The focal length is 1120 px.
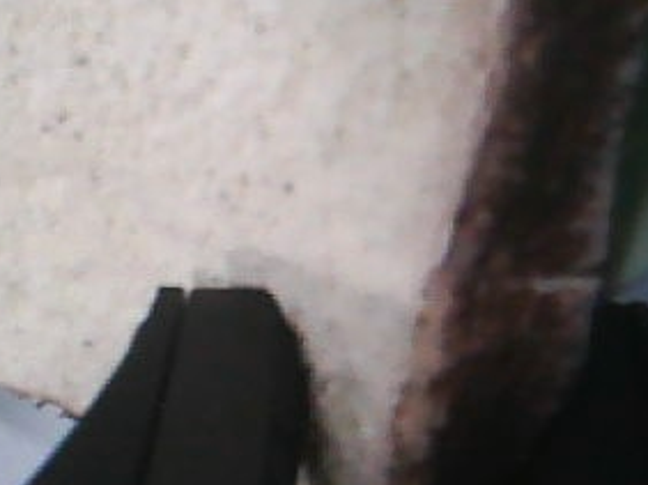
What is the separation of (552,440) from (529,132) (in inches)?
1.00

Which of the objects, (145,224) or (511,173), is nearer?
(511,173)

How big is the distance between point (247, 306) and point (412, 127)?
1.01 inches

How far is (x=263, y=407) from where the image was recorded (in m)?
0.094

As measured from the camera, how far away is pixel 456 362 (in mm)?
92

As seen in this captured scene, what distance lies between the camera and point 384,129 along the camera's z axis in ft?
0.306

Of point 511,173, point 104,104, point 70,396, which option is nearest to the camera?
point 511,173

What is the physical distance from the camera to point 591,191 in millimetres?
89

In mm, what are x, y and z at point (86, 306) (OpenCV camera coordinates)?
(-27, 7, 133)

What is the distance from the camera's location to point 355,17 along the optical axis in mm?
92

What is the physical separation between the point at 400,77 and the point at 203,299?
0.100 feet

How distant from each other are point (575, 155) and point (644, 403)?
0.075 feet

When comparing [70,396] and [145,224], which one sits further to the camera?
[70,396]

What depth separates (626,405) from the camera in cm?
9.5

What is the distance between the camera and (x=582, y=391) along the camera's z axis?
0.318 feet

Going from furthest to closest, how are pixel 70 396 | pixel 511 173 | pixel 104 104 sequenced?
1. pixel 70 396
2. pixel 104 104
3. pixel 511 173

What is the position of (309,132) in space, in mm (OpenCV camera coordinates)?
(-1, -10, 100)

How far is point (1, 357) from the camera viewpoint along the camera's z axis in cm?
14.9

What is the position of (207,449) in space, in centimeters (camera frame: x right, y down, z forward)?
(-0.9, 1.6, 9.0)

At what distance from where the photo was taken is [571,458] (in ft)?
0.294

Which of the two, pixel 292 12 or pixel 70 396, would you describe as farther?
pixel 70 396

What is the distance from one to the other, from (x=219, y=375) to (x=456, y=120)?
3.0cm
